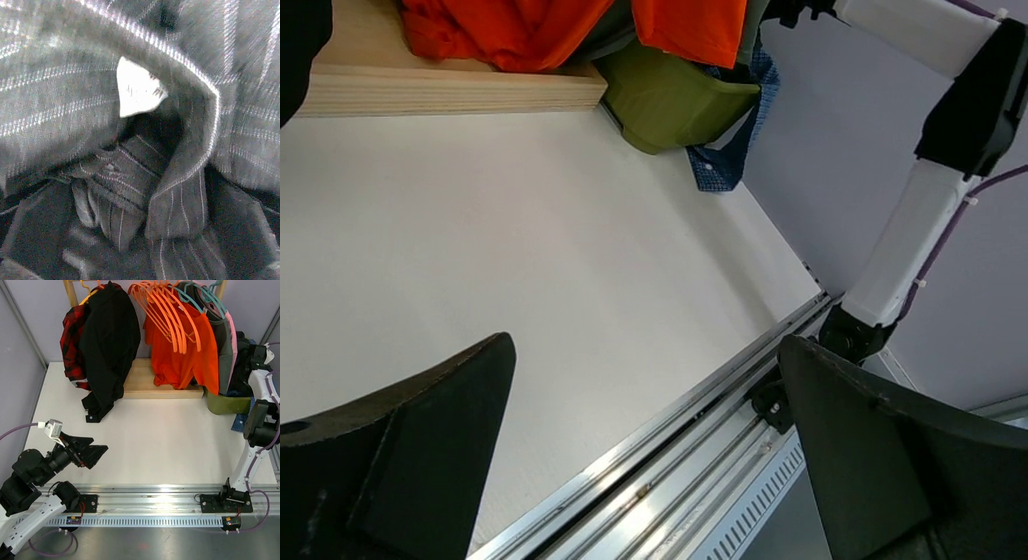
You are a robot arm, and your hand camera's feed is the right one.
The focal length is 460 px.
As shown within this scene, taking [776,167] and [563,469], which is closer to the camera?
[563,469]

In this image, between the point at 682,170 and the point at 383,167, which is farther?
the point at 682,170

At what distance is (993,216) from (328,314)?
2.839ft

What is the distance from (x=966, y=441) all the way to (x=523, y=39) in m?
0.69

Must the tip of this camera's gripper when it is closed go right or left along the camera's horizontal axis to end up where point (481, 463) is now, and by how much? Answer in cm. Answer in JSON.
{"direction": "left", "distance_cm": 4.4}

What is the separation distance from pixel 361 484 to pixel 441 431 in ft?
0.09

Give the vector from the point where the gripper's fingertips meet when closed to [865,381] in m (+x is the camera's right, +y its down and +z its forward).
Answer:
(0.049, 0.003, -0.048)

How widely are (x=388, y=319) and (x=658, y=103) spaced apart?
0.47 metres

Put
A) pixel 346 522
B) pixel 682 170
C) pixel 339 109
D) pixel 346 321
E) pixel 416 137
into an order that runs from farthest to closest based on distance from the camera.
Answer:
pixel 682 170
pixel 416 137
pixel 339 109
pixel 346 321
pixel 346 522

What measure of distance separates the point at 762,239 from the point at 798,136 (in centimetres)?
21.6

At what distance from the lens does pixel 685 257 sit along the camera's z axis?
0.66 m

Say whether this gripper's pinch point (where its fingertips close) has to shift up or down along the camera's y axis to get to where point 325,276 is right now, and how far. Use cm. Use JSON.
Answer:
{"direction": "up", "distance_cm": 2.6}

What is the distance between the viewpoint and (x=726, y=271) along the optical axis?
0.70 m

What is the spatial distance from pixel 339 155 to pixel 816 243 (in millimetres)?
773

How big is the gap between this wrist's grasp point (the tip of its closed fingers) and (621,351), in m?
0.37

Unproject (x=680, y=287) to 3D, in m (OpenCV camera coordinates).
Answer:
(0.034, 0.005, 0.625)

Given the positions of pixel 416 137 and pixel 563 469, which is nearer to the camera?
pixel 563 469

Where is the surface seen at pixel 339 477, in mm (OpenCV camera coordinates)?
(-46, 28, 65)

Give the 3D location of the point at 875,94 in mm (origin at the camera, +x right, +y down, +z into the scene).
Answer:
(364, -314, 749)

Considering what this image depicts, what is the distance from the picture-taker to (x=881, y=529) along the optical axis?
86mm

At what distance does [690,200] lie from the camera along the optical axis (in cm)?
74.4

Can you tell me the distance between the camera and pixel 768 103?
0.75 metres

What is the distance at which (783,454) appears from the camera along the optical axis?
57.1cm

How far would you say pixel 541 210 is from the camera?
553 mm

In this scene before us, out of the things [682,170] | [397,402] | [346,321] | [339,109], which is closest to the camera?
[397,402]

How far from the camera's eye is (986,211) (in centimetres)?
70.1

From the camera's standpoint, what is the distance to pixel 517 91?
1.913 ft
